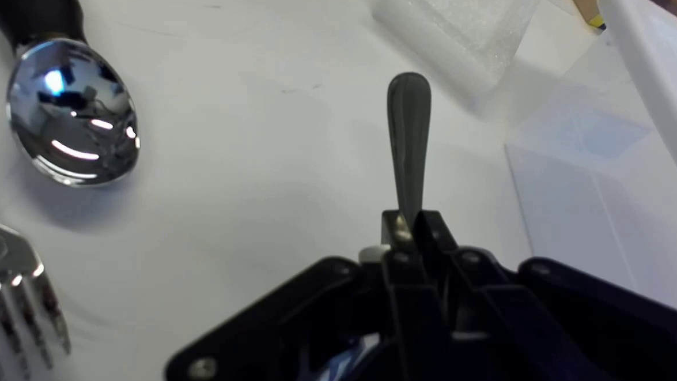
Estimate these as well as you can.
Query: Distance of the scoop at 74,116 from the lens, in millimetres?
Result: 166
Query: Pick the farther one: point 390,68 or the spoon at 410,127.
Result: point 390,68
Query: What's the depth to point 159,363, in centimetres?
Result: 16.5
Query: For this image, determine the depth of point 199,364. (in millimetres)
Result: 85
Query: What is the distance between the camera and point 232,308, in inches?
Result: 7.4
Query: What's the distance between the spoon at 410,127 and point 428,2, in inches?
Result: 8.9
